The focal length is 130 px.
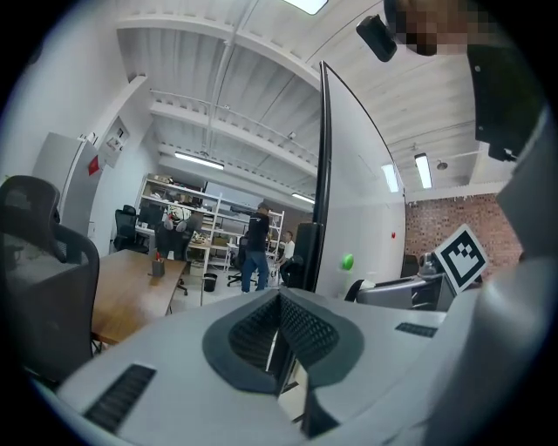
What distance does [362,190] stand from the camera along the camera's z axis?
0.343m

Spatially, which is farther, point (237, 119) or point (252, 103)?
point (237, 119)

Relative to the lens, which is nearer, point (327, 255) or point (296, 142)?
point (327, 255)

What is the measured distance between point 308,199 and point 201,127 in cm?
458.1

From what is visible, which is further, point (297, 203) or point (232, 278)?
point (297, 203)

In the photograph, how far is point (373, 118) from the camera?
1.710 m

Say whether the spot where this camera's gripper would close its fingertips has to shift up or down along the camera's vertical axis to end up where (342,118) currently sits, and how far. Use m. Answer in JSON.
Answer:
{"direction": "up", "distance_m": 0.365}

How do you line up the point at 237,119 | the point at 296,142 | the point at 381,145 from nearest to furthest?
the point at 381,145, the point at 237,119, the point at 296,142

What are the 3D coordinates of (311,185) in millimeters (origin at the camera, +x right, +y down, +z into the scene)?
(1272, -1456, 5182)

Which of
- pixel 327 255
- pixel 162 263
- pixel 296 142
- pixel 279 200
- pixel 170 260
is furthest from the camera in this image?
pixel 279 200

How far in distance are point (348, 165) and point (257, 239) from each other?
2.389m

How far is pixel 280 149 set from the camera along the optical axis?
309.1 cm

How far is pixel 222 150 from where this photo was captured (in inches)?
137.89

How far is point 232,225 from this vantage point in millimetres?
5572

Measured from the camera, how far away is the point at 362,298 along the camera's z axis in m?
0.167

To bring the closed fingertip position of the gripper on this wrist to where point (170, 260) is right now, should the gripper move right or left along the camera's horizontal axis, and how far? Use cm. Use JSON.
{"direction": "left", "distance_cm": 118.5}

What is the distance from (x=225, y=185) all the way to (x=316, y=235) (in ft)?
17.581

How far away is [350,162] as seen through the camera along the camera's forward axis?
313mm

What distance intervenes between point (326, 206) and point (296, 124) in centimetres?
281.8

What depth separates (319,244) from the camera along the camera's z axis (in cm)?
21.0

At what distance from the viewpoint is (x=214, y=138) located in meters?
2.990

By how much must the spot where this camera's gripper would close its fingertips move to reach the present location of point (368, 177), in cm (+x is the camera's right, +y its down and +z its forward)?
(28.6, -20.0, 27.3)

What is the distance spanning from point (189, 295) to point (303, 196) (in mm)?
5013

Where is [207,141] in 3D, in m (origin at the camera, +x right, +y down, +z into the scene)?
(-1.791, -1.969, 2.744)

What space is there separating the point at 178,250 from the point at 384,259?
2.544 meters

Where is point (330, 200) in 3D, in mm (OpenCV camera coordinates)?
(97, -39, 248)

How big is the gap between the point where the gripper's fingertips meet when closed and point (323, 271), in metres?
0.146
